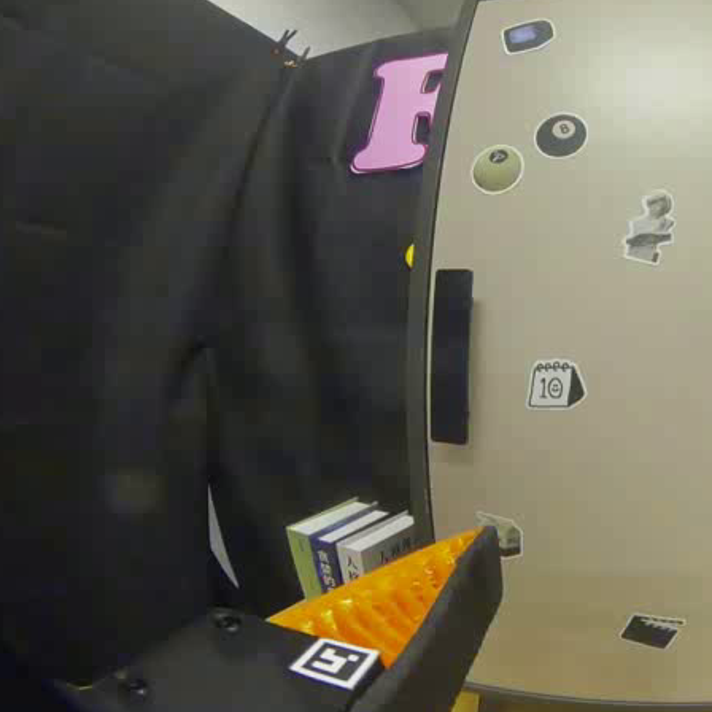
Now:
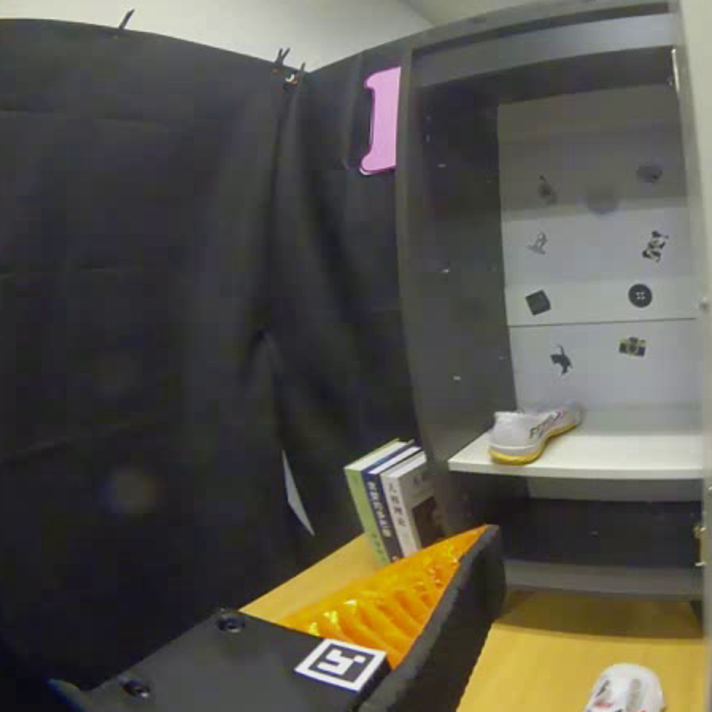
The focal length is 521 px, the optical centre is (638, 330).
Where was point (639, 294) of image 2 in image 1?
hidden
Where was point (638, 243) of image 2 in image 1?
hidden
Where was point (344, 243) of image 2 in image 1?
[319, 258]
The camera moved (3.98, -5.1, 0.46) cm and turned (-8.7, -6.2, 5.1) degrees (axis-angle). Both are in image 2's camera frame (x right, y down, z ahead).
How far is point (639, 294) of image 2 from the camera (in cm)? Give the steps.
Same point in image 1: hidden, so can't triangulate
Depth ≈ 81.8 cm
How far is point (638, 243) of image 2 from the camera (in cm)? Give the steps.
Same point in image 1: hidden, so can't triangulate
Depth ≈ 81.1 cm
